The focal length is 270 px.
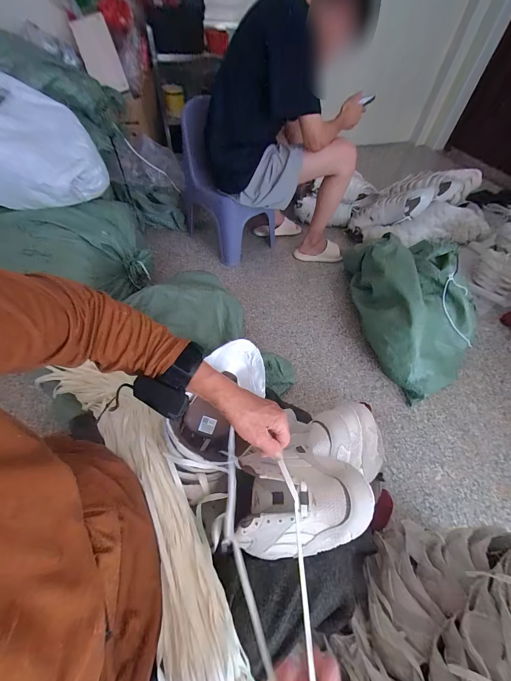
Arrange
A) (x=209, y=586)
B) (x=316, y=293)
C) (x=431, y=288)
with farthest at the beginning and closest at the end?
(x=316, y=293) > (x=431, y=288) > (x=209, y=586)

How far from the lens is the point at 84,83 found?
1230mm

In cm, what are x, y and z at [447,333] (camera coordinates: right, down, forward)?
(67.6, -2.5, 94.3)

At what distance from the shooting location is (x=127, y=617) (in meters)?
0.293

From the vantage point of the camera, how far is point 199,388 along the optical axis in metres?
0.347

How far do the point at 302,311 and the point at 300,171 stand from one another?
21.50 inches

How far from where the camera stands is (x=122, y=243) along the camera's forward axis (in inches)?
39.57

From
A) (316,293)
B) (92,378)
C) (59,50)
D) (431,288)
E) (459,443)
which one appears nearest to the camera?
(92,378)

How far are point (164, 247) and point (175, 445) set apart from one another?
1200 millimetres

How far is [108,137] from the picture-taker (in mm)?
1282

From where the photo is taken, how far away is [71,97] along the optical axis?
1230mm

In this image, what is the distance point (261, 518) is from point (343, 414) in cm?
20.2

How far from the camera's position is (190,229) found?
58.89 inches

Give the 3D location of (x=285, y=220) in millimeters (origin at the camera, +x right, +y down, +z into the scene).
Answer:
(160, -647, 1440)

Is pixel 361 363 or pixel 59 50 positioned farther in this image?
pixel 59 50

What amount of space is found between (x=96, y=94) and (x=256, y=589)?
1813 mm

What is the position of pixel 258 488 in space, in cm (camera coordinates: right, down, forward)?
(0.4, 22.8, 41.2)

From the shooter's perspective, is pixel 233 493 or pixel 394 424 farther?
pixel 394 424

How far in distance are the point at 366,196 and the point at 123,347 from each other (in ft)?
5.373

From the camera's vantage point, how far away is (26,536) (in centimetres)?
21.9

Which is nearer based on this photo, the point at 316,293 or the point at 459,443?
the point at 459,443

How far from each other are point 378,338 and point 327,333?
0.200 m

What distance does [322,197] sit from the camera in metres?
1.188
